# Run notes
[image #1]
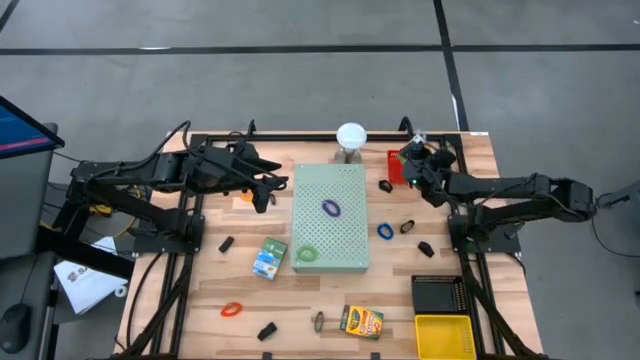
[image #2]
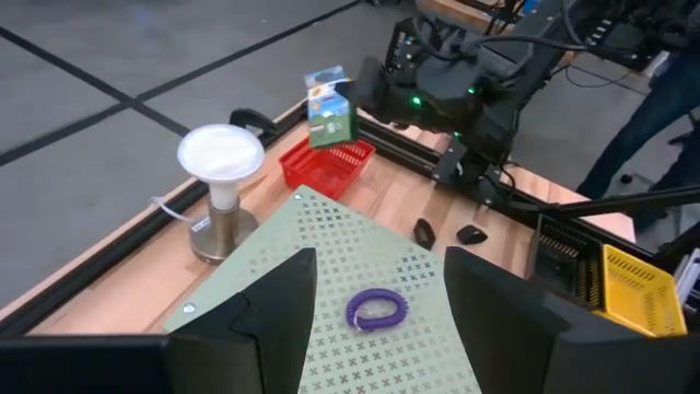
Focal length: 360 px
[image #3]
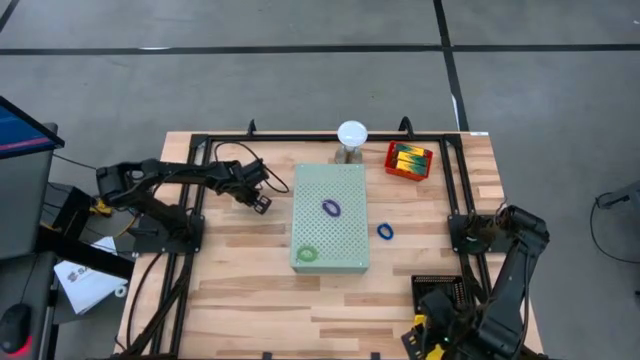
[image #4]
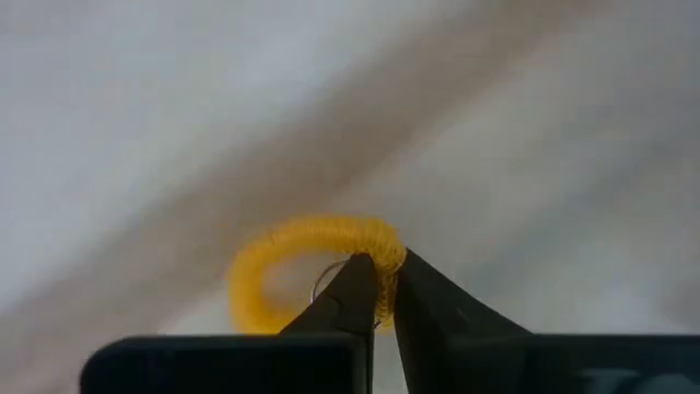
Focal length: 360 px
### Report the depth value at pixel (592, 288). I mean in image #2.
Its depth is about 21.8 inches.

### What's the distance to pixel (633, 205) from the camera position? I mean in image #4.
Approximately 4.7 inches.

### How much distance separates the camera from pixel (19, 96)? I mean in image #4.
Looks like 3.9 inches.

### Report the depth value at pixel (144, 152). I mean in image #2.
Around 69.4 inches.

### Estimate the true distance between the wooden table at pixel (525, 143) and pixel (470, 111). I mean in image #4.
Approximately 0.8 inches.

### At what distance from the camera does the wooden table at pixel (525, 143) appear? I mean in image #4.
4.5 inches from the camera.

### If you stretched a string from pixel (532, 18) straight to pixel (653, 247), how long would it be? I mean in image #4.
About 3.5 inches, straight-line.

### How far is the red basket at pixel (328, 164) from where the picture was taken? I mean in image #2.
About 26.7 inches from the camera.

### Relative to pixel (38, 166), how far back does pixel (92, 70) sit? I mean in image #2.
Pixel (92, 70) sits 23.0 inches further back.

